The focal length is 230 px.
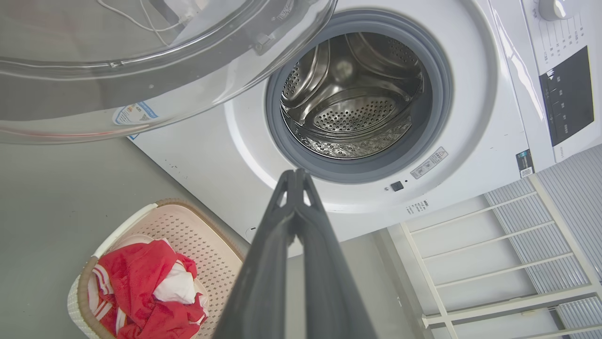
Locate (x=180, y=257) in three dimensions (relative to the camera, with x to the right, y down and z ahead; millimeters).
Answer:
(-265, 208, 501)

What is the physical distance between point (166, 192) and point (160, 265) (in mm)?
226

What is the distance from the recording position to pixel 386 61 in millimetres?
715

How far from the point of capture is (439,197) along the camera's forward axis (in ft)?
1.615

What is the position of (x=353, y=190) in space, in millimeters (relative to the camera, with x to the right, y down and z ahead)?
(123, 64, 541)

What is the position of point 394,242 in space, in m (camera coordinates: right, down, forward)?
(0.794, 0.668, 1.938)

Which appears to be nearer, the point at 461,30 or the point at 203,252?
the point at 461,30

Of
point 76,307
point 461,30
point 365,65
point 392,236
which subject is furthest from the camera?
point 392,236

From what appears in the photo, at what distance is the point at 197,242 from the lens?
494 millimetres

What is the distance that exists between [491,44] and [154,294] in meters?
0.690

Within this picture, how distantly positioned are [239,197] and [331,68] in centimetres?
50.8

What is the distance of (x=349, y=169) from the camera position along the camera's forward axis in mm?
539

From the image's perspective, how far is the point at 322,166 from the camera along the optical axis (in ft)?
1.736

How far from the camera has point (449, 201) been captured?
49.1 cm

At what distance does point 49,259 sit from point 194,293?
9.71 inches

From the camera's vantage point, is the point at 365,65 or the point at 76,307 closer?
the point at 76,307

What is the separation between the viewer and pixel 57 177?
0.412 meters

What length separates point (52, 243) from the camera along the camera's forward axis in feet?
1.213

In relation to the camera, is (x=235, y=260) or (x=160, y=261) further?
(x=235, y=260)

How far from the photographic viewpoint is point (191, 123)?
0.483 m

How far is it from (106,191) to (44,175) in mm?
103

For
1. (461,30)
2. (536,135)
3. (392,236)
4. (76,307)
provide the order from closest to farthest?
(76,307)
(461,30)
(536,135)
(392,236)

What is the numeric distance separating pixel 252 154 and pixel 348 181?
0.227 m
